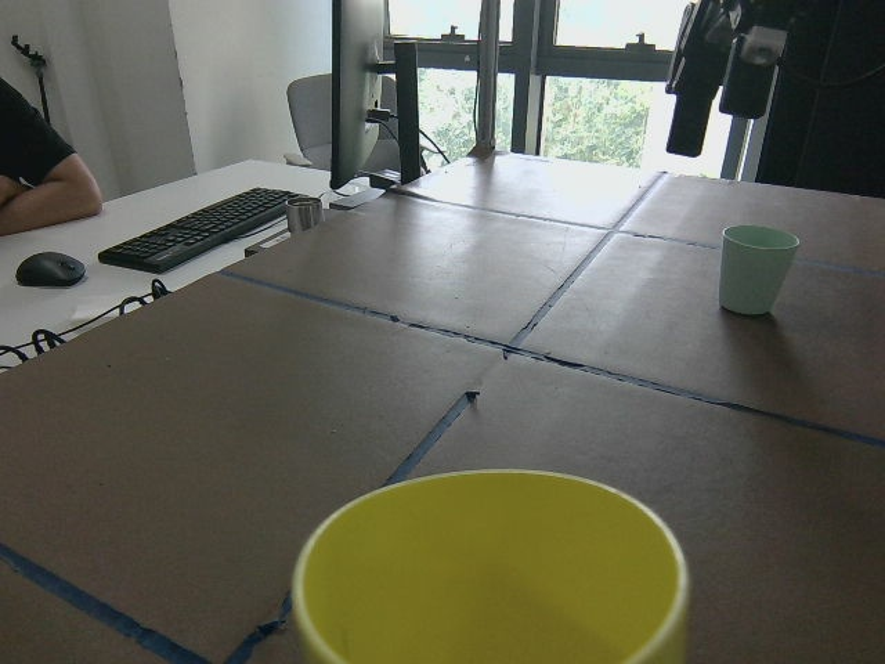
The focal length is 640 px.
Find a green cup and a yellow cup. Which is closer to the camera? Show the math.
Green cup: at (757, 252), depth ~ 66.2 cm
Yellow cup: at (484, 566), depth ~ 15.6 cm
Depths: 15.6 < 66.2
Answer: yellow cup
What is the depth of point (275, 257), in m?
0.849
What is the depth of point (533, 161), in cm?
132.6
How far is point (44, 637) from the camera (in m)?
0.354
